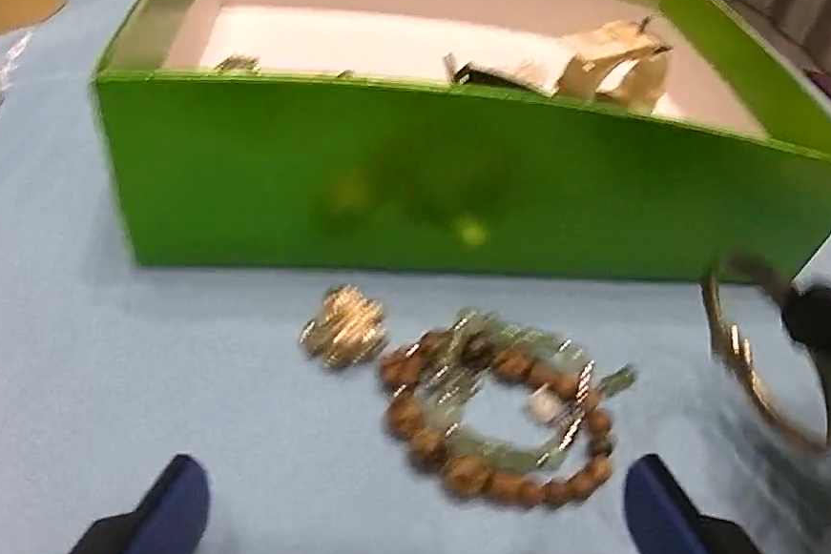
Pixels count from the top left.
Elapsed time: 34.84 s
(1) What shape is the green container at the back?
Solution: The green container is a rectangular box.
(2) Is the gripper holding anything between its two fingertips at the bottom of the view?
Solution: No, the gripper's fingertips are apart with nothing held between them.
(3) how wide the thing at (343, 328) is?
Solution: A gripper closing on the thing at (343, 328) needs an opening of about 2 centimeters.
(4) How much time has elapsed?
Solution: The elapsed time is 34.84 s.
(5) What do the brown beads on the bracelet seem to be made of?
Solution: The brown beads look like they are made of wood.
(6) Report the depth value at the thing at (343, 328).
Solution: The thing at (343, 328) lies at roughly 17 centimeters from the camera.
